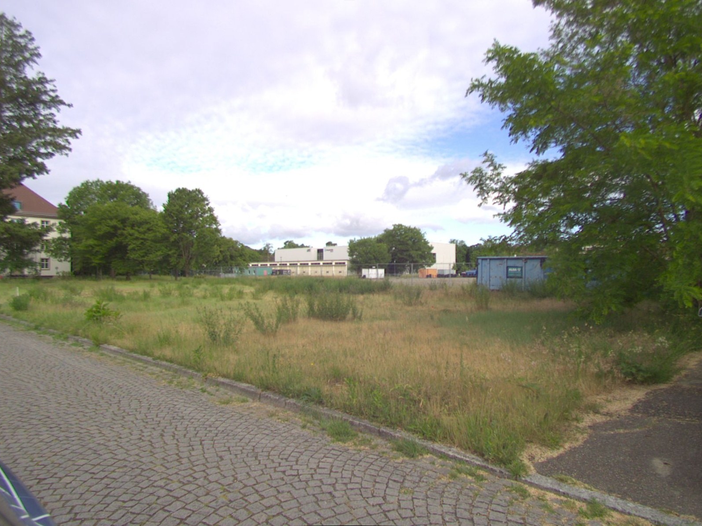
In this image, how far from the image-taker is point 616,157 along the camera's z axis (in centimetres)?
772

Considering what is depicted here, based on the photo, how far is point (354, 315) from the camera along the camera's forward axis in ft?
40.8

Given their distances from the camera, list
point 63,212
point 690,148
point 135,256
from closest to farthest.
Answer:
1. point 690,148
2. point 135,256
3. point 63,212

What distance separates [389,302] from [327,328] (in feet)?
24.0

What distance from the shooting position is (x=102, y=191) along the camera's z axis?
78028 mm

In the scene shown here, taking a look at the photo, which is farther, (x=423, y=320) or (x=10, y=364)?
(x=423, y=320)

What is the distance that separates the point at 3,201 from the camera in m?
50.0

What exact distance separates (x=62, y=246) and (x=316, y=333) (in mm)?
86332

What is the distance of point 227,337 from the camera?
10145mm

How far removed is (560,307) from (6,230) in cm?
5308

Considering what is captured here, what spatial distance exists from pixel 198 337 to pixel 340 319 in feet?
13.0

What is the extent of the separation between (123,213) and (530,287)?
60.6 meters

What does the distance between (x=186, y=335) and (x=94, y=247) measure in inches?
2340

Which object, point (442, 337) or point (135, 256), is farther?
point (135, 256)

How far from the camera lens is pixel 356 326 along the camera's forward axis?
1103cm

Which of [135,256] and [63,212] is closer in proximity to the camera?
[135,256]

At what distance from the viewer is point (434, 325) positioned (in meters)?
10.5

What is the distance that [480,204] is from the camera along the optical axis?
994 cm

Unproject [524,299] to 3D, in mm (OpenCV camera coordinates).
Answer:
(6375, 1299, 16084)

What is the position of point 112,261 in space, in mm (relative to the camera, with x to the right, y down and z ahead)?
(-33937, -140, 62493)

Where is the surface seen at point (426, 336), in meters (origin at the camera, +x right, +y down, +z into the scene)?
(1.60, 1.52, 9.26)

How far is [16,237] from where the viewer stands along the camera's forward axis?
47.0 m

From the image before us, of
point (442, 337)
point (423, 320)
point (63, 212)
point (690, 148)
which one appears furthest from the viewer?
point (63, 212)
